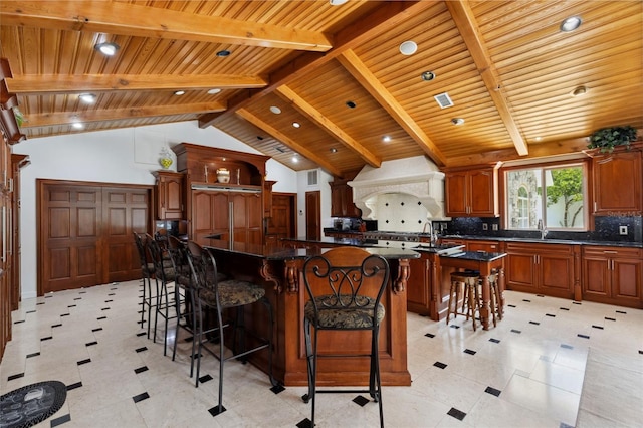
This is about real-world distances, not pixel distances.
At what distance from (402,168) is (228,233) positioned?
14.5 feet

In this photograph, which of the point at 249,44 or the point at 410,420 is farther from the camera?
the point at 249,44

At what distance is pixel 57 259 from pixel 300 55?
18.8ft

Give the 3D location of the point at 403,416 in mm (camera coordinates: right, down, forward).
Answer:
(556, 1375, 2016)

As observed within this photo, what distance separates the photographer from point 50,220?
5480 millimetres

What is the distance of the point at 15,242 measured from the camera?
4.25m

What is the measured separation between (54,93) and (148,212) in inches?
145

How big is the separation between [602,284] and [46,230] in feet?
30.5

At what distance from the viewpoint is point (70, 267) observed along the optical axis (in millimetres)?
5660

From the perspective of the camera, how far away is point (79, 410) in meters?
2.13

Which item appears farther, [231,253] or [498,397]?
[231,253]

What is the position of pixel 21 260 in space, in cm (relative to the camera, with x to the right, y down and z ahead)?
(-521, 81, 516)

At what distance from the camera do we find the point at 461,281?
3.54 meters

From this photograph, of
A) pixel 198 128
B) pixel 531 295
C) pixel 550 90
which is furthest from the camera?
pixel 198 128

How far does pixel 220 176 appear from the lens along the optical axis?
23.6 feet

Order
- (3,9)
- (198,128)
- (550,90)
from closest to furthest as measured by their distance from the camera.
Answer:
(3,9) → (550,90) → (198,128)

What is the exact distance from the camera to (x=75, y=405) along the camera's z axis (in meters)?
2.19

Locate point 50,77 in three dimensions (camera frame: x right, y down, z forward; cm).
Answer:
(-286, -144, 313)

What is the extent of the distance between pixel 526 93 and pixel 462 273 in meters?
2.81

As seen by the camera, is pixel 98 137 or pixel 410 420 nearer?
pixel 410 420

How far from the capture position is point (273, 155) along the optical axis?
28.6ft

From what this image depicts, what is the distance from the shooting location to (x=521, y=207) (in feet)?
19.1

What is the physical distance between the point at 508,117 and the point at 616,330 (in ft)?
10.2
